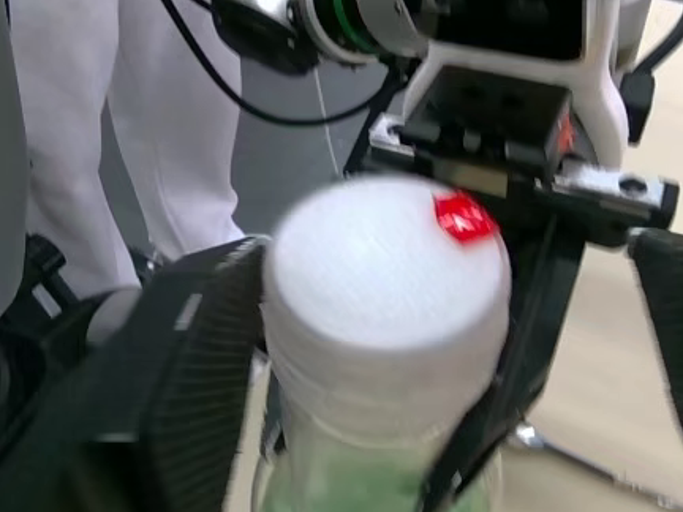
Tell me the distance from the viewpoint to the point at [571, 128]. Answer in a sentence.
Answer:
From the lens, the point at [571, 128] is about 160 mm away.
Estimate depth: the point at [367, 217]. Answer in a sentence.
Answer:
The range from the camera to the point at [367, 217] is 99 mm.
What distance is the point at [471, 112] from the camera at? Answer in a sentence.
Answer:
The distance between the lens and the point at [471, 112] is 147 mm.
Camera distance of the point at [94, 40]? Answer in a sentence.
Answer:
From the viewpoint of this photo, the point at [94, 40] is 726 mm away.
Now find how far the point at [571, 128] is from the point at [157, 139]. Answer in a sentence.
Answer:
Taking depth into account, the point at [157, 139] and the point at [571, 128] are 817 mm apart.
What's the range from the camera to the point at [157, 139]? Answer in a sentence.
Answer:
The point at [157, 139] appears at a camera distance of 898 mm.
Of the two, the point at [291, 51] and the point at [266, 285], which one is farther back? Answer in a sentence.
Answer:
Depth comparison of the point at [291, 51] and the point at [266, 285]: the farther is the point at [291, 51].
